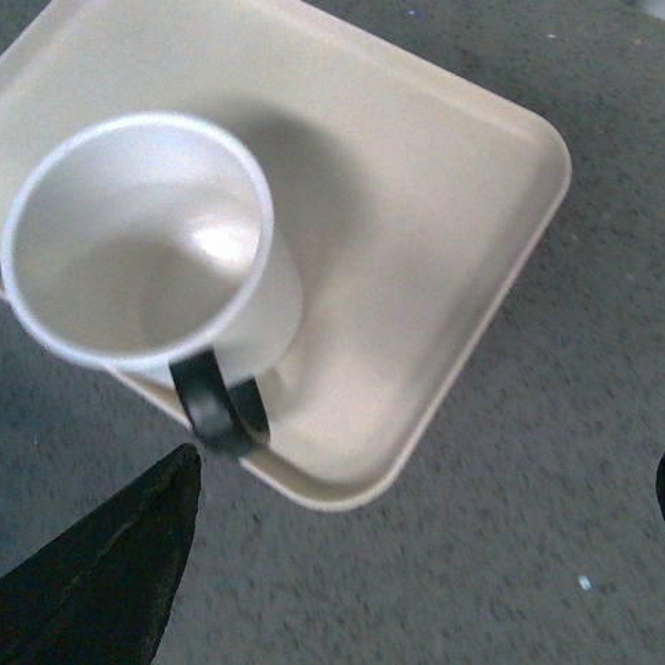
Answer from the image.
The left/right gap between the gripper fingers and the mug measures 12 cm left.
